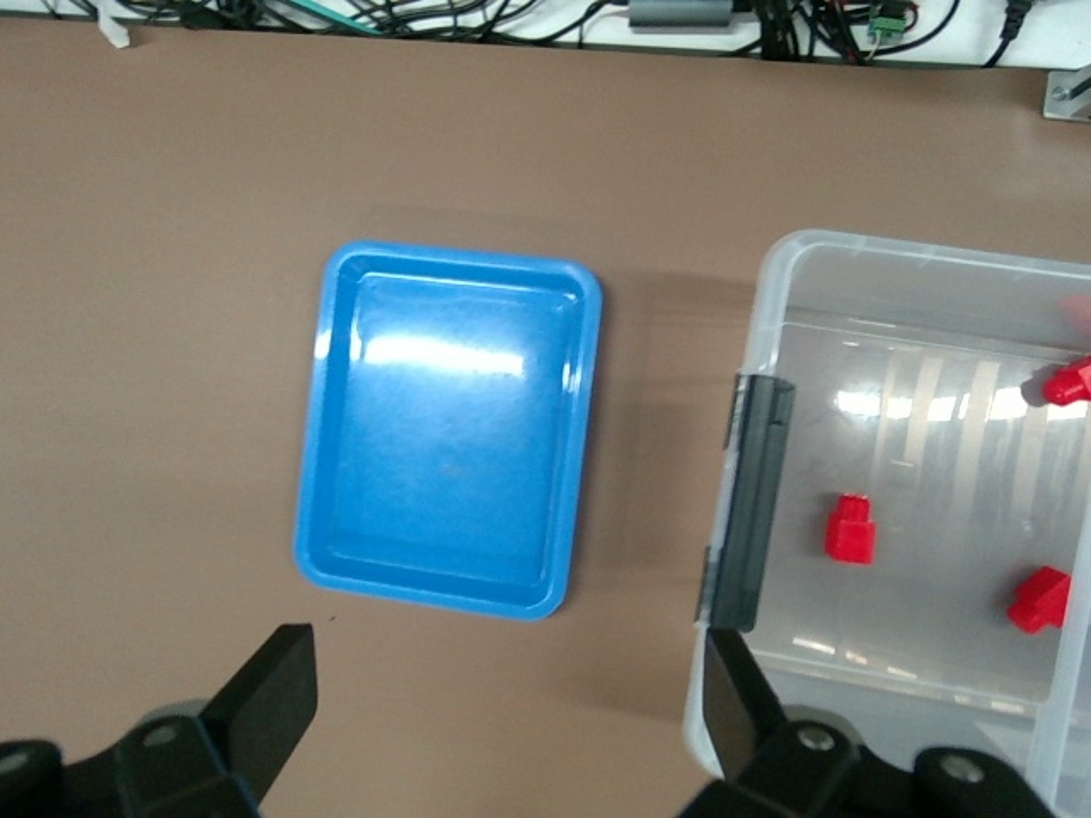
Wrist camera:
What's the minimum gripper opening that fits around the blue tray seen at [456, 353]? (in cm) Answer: 26.4 cm
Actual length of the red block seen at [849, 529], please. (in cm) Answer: 5.7 cm
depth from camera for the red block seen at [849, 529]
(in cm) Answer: 56.3 cm
